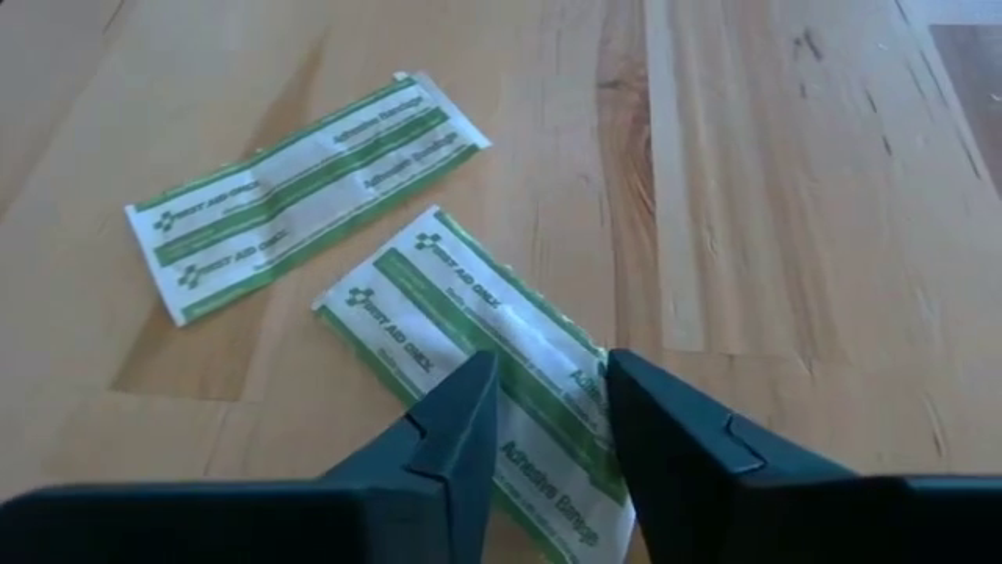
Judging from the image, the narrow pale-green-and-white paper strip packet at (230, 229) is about 66 mm long.
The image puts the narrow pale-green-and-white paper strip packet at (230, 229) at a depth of 95 mm.
